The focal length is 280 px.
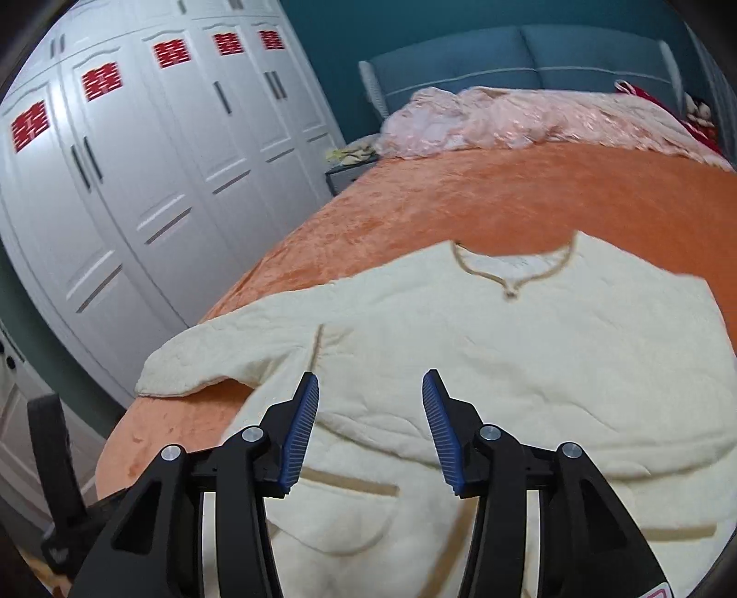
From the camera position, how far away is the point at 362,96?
1.505m

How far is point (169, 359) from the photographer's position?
43.8 centimetres

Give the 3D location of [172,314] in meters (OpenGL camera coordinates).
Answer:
(-0.807, -0.023, -0.973)

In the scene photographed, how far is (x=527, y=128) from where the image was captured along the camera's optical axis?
77.3cm

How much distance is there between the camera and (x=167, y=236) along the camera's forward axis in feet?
3.059

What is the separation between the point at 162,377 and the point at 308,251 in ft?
1.341

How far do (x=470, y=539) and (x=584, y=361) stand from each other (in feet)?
0.524

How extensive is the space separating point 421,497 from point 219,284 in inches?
49.15

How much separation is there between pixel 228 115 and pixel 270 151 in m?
0.334

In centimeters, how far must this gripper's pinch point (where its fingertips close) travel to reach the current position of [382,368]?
13.8

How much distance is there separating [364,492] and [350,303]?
23.3cm

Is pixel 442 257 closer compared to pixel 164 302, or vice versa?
pixel 442 257

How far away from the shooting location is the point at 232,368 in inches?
11.85

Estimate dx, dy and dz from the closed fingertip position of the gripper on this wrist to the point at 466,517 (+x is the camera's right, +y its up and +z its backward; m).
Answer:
(0.061, -0.097, -0.009)

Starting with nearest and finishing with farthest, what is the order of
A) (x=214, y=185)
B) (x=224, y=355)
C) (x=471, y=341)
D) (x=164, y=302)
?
(x=471, y=341) → (x=224, y=355) → (x=164, y=302) → (x=214, y=185)

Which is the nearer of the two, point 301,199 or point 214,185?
point 214,185

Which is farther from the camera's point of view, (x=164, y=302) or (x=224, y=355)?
(x=164, y=302)

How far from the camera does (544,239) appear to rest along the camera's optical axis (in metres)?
0.360

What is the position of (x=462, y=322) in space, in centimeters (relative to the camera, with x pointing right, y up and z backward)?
(9.4, -1.4, -27.5)

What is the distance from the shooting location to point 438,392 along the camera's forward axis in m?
0.101

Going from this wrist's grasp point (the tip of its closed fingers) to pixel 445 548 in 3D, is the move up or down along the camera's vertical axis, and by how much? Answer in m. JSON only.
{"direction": "down", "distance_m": 0.112}

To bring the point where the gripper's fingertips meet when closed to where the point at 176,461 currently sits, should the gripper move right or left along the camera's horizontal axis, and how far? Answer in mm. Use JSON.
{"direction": "left", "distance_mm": 56}

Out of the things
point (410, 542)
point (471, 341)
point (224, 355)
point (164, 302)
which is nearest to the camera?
point (410, 542)

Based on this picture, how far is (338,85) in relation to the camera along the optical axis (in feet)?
4.945

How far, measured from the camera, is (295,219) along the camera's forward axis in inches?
60.17

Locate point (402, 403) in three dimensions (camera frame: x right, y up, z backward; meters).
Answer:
(0.028, -0.079, -0.229)

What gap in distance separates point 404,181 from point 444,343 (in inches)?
28.37
